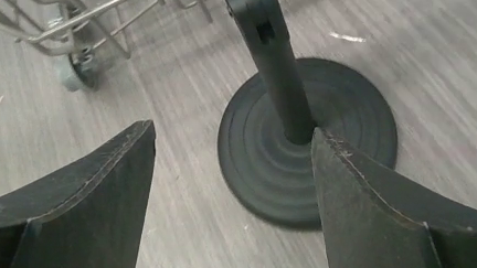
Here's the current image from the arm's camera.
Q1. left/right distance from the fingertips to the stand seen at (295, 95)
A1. Right 3.0 cm

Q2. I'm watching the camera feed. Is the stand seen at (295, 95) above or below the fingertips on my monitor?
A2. Above

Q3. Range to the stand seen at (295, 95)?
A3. Around 20.8 cm

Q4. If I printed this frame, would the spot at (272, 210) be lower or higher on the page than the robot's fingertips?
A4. Lower

